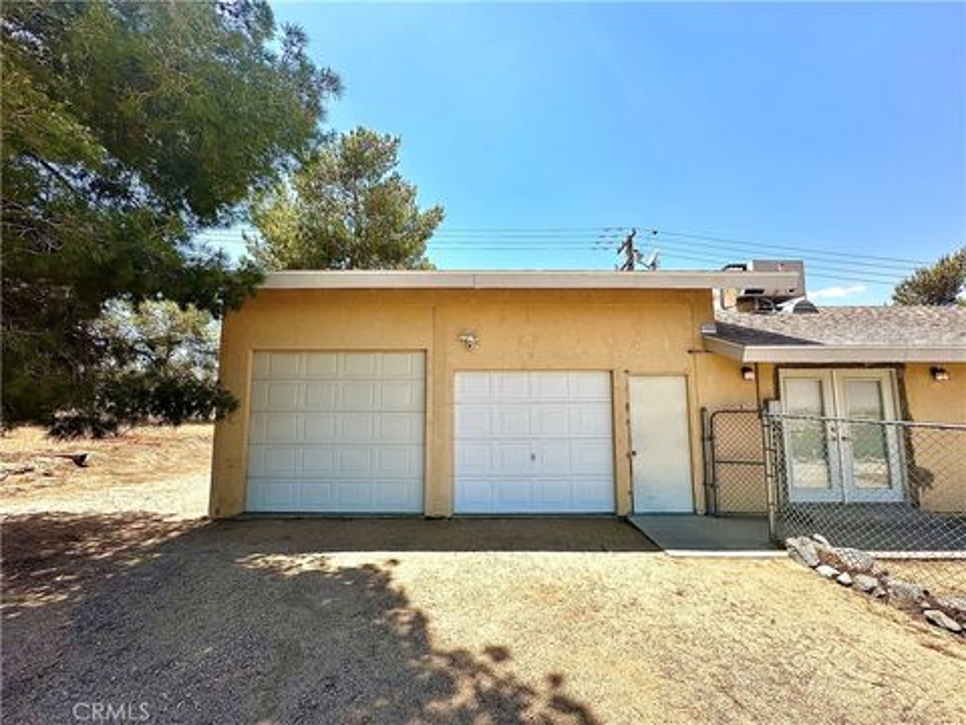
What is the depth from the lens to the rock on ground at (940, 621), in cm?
338.7
